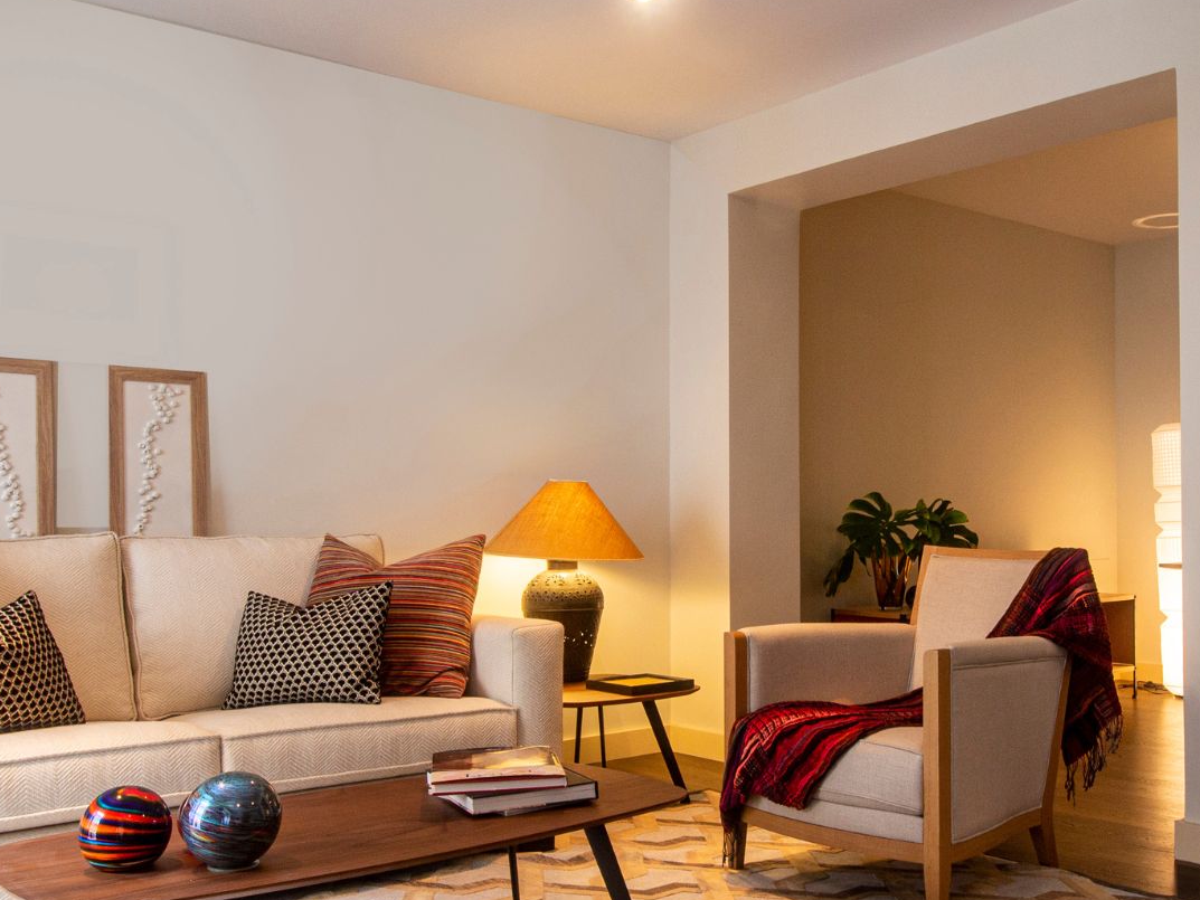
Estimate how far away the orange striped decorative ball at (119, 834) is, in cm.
203.7
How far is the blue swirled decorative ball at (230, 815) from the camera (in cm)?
204.5
